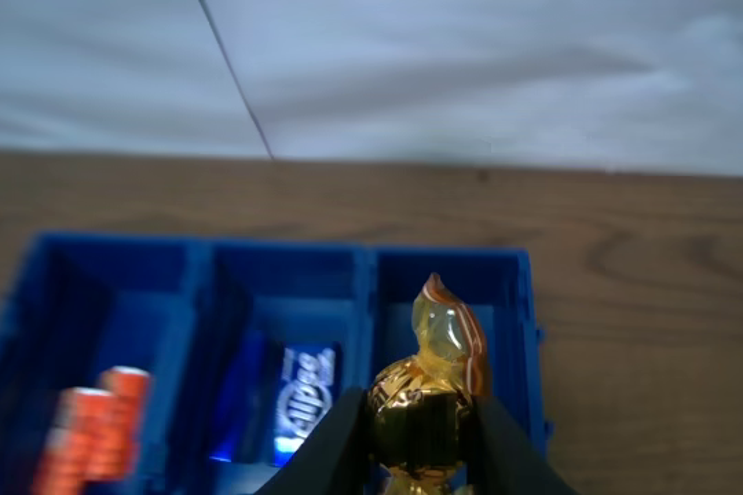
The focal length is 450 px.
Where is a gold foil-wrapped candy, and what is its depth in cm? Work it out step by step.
Position in the image: (421, 392)
Endpoints: (380, 373), (472, 406)
Span in pixels = √((472 - 380)² + (406 - 373)²) = 98 px
Actual span ≈ 2.0 cm
Depth = focal length × actual span / span in pixels = 450 × 2.0 / 98 = 9.2 cm
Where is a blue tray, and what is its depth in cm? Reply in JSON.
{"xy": [146, 303], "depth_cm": 32.0}
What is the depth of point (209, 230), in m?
0.360
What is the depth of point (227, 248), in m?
0.270
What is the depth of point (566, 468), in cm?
29.4
